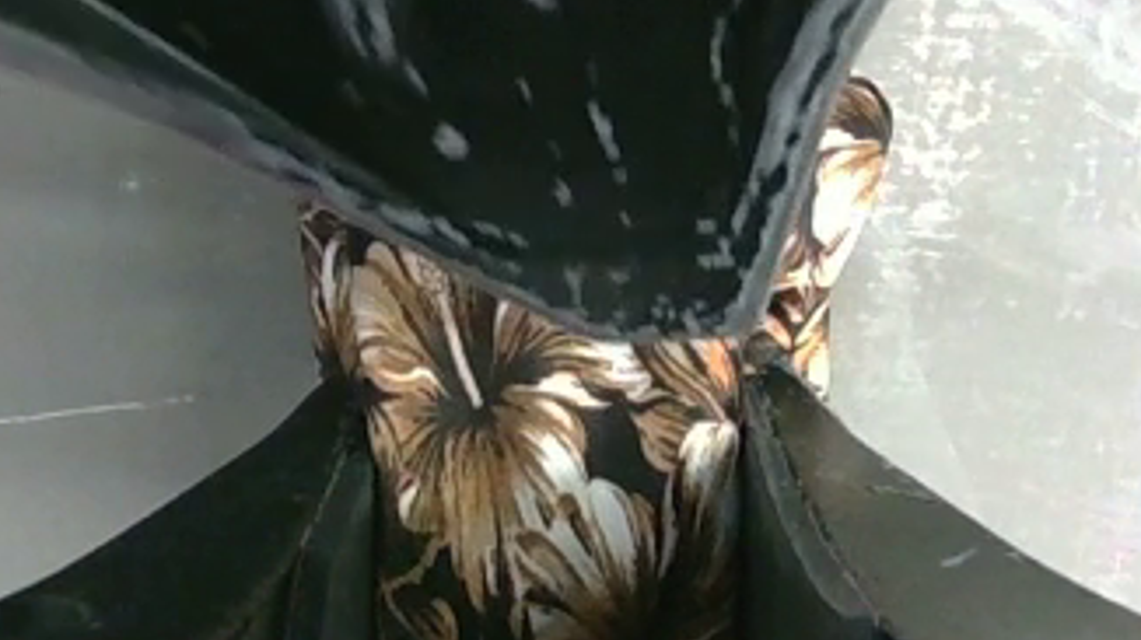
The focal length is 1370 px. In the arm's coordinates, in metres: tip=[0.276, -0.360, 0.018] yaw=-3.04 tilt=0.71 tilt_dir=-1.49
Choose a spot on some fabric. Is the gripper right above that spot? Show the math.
Fabric: pixel (554, 617)
Spot straight below the gripper: (569, 359)
Offset right in the picture ≈ -0.002 m
Offset up in the picture ≈ -0.006 m
Picture right, in the arm's axes = (cos(yaw), sin(yaw)) = (cos(-3.04), sin(-3.04)) = (-0.995, -0.101)
Picture up, in the arm's axes = (-sin(yaw), cos(yaw)) = (0.101, -0.995)
Move = offset right × picture right + offset up × picture up = -0.002 × (-0.995, -0.101) + (-0.006) × (0.101, -0.995) = (0.001, 0.006) m
New position = tip + move = (0.276, -0.360) + (0.001, 0.006) = (0.277, -0.354) m
Distance to move = √(0.001² + 0.006²) = 0.006 m
Lined up (within 0.02 m)? 0.006 < 0.02, so yes
